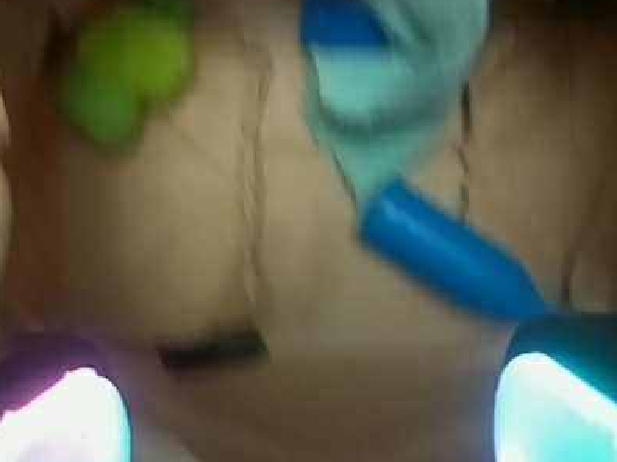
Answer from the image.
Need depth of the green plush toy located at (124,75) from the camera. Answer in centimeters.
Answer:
Its depth is about 22.4 centimeters.
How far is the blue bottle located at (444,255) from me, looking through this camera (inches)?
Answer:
Maybe 9.1 inches.
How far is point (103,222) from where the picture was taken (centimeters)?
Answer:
The depth is 25.3 centimeters.
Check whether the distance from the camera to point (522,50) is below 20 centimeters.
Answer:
nope
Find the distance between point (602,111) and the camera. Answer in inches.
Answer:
9.0 inches, roughly.
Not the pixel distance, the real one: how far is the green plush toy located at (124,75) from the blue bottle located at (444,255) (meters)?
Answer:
Best guess: 0.165 meters.
